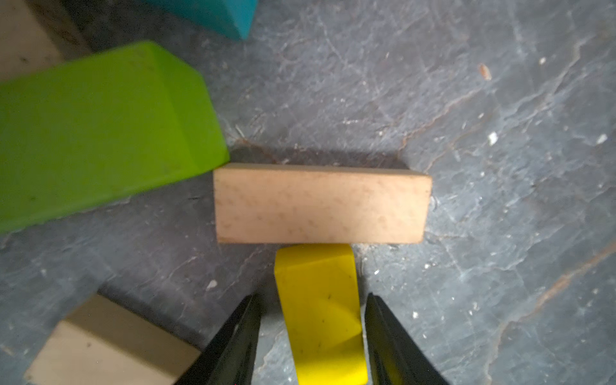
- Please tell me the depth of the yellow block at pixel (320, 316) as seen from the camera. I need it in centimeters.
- The camera is 7.9 centimeters from the yellow block at pixel (320, 316).
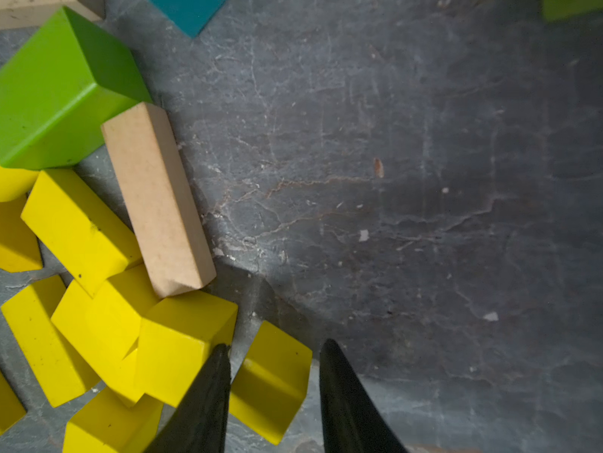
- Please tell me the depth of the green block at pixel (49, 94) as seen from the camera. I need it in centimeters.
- The camera is 8.2 centimeters from the green block at pixel (49, 94).
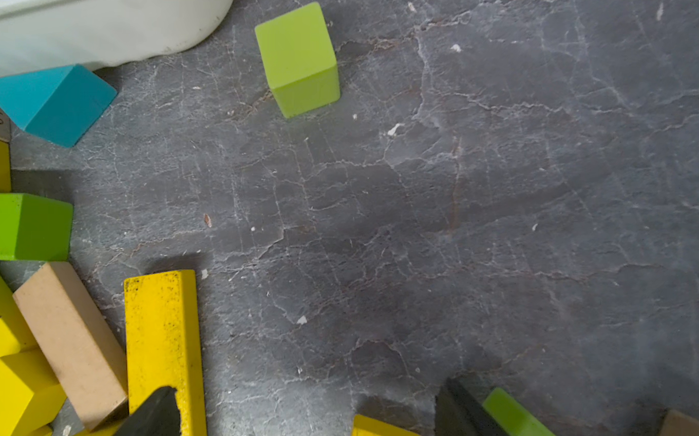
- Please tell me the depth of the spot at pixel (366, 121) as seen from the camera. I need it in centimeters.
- The camera is 17.3 centimeters from the spot at pixel (366, 121).
